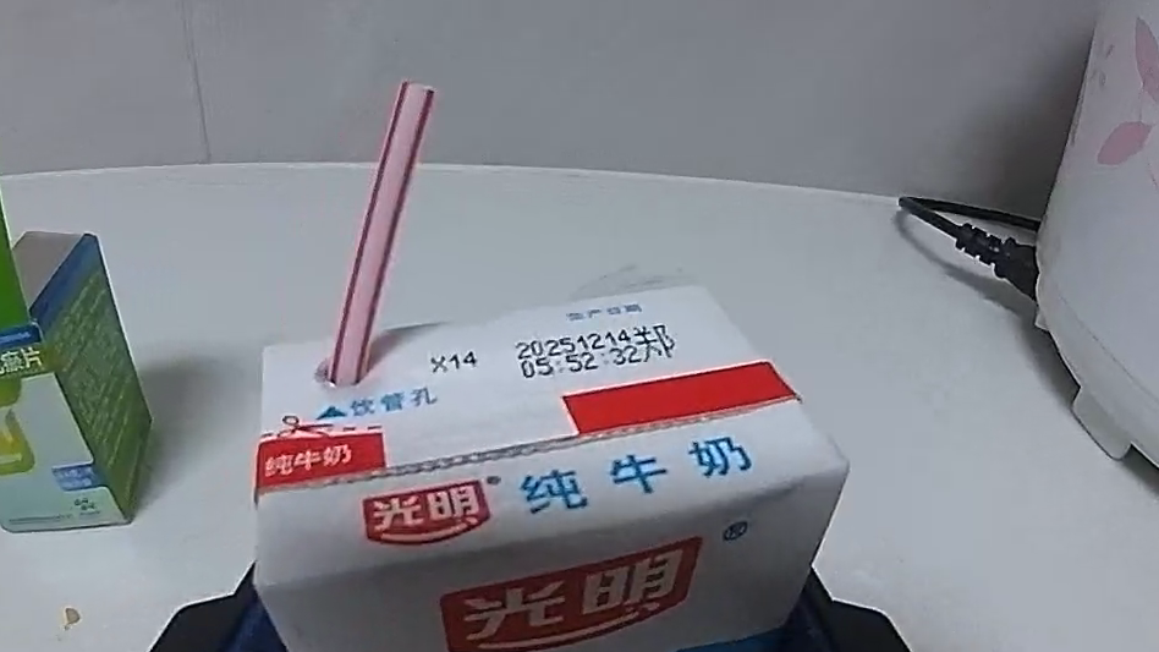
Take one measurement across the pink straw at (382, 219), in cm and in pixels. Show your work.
True size ≈ 3.8 cm
Edges: (340, 384), (418, 83)
Apparent size = √((418 − 340)² + (384 − 83)²) = 311 px
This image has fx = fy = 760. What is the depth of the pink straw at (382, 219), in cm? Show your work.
Depth = focal length × true size / apparent size = 760 × 3.8 / 311 = 9.3 cm
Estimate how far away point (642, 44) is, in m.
0.358
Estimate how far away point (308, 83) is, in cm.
38.1
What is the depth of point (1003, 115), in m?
0.354
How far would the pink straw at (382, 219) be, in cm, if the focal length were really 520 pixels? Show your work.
Depth = focal length × true size / apparent size = 520 × 3.8 / 311 = 6.4 cm
